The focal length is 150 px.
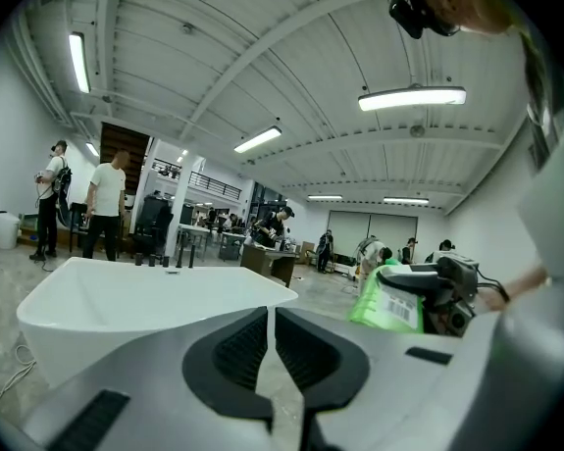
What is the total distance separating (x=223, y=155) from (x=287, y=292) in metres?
4.030

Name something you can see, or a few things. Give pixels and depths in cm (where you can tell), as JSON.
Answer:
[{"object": "tub", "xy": [141, 297], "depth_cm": 46.4}, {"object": "bottle", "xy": [386, 299]}]

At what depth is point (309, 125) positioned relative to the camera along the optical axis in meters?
2.341

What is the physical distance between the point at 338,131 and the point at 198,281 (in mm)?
2932

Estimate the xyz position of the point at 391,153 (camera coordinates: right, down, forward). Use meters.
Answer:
(2.148, -1.415, 2.426)

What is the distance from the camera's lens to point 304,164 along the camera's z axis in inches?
147.16

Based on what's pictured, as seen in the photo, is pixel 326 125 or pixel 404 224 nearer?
pixel 326 125

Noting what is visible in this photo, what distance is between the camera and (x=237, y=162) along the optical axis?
13.495 feet

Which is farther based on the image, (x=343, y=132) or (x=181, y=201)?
(x=181, y=201)

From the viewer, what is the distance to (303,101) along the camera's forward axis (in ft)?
5.958

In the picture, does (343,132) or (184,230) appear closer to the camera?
(343,132)

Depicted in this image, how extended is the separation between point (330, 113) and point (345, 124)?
1.101 ft

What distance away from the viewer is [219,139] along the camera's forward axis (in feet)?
10.202

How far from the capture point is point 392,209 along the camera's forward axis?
4561 millimetres

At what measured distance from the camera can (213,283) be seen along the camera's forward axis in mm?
897

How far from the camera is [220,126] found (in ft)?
8.600

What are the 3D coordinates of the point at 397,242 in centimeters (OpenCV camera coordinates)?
(391.5, 52.8, 435.6)

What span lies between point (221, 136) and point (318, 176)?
2.861 meters
